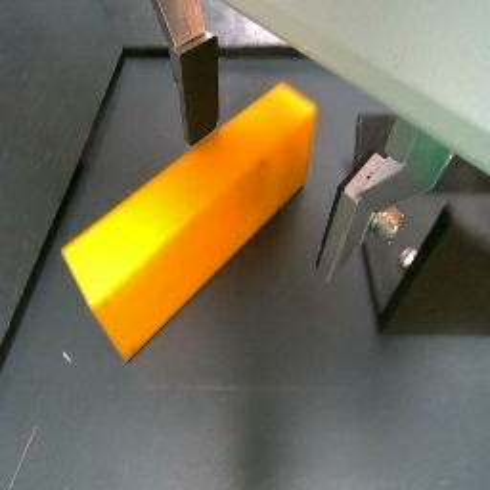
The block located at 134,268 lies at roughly 13.2cm from the camera.
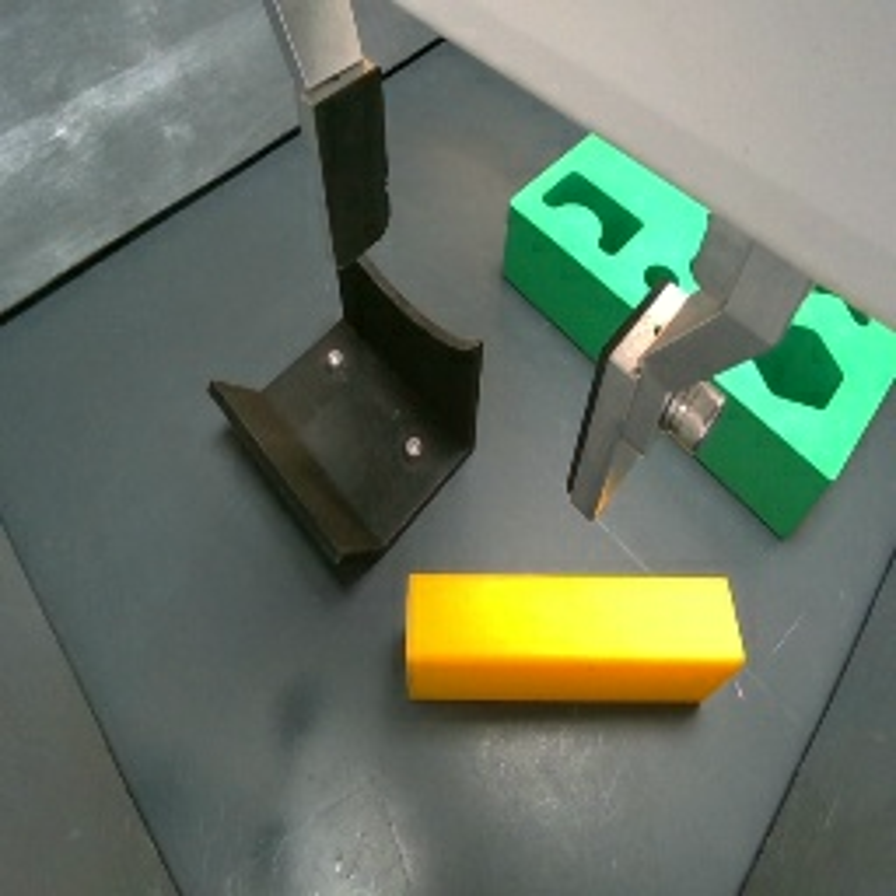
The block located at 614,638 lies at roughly 24.2cm from the camera.
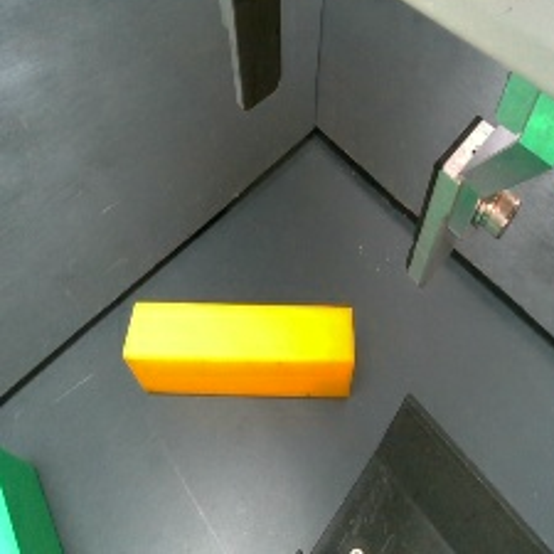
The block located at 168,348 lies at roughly 25.0cm from the camera.
